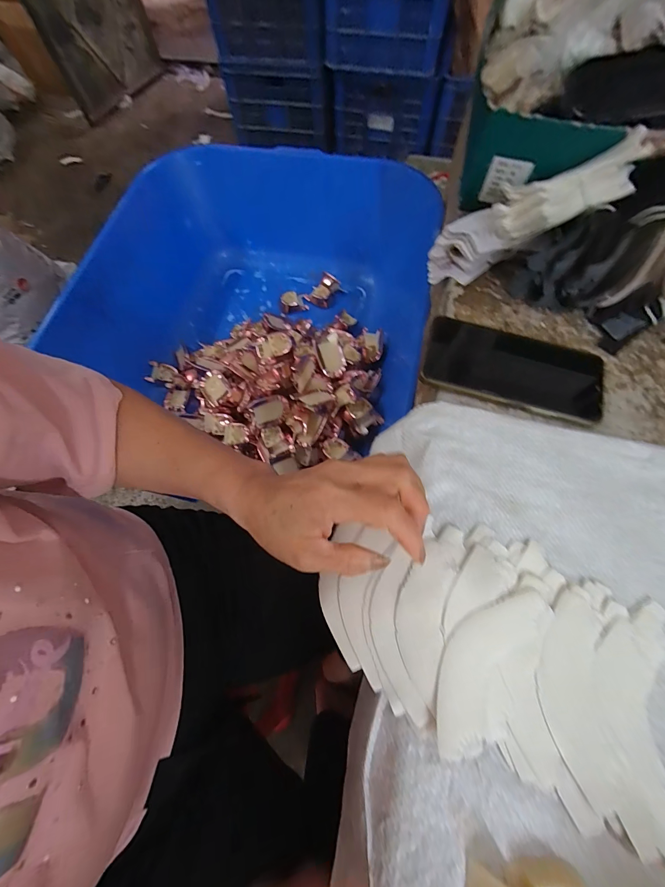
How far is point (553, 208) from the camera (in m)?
0.313
